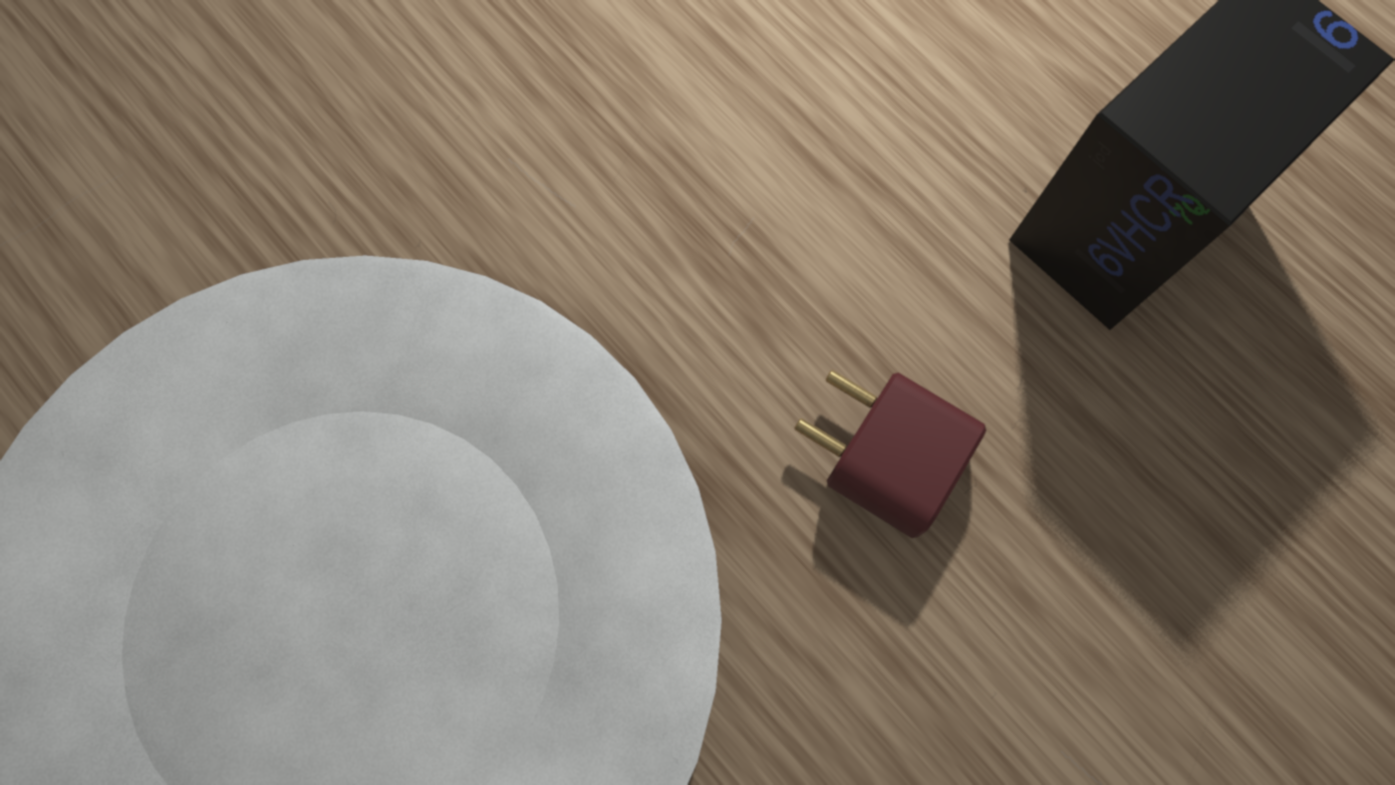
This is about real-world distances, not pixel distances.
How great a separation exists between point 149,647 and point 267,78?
19.9 centimetres

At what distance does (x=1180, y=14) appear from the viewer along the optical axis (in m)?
0.385

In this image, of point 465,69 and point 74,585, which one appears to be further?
point 465,69

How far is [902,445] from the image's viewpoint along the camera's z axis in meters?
0.314

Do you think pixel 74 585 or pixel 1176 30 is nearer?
pixel 74 585

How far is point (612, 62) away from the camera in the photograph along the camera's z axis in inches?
14.87

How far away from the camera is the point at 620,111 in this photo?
37.2 cm

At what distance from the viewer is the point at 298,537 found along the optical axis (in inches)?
12.80

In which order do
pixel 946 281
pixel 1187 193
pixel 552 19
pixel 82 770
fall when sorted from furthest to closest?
pixel 552 19, pixel 946 281, pixel 82 770, pixel 1187 193

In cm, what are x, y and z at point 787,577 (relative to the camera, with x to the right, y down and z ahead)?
(2.8, 5.8, 32.7)

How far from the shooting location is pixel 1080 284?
0.343 meters

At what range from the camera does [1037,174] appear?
0.366 meters

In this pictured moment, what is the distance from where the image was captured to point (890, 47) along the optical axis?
14.96 inches

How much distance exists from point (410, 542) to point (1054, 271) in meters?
0.228

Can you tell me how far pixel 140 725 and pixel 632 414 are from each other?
0.172m

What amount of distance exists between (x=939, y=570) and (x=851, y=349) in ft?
0.253

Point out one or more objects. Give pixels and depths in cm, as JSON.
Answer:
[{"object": "box", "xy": [1193, 146], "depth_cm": 27.7}]

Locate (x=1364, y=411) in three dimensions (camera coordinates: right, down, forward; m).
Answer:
(0.219, 0.006, 0.343)
